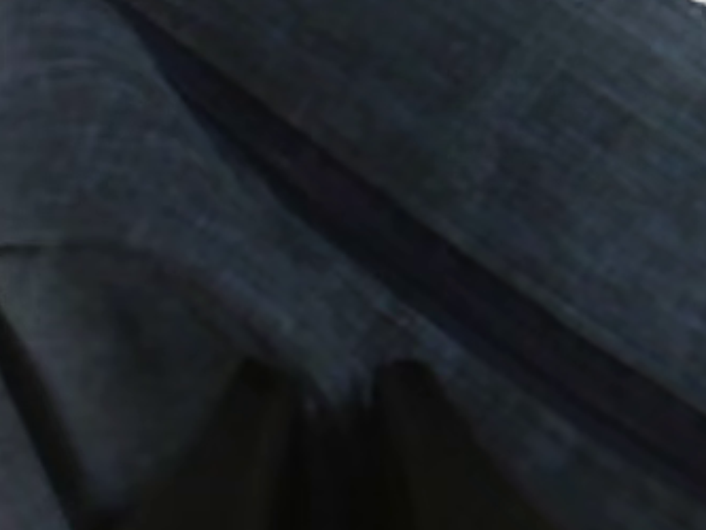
> From this vantage point, how far off is the point at x=285, y=471, in cm?
10.7cm
> From this vantage point, how far off is the point at x=230, y=376, in cm?
11.3cm
> From this vantage point, how far off is the point at x=255, y=401, in cm?
10.6cm
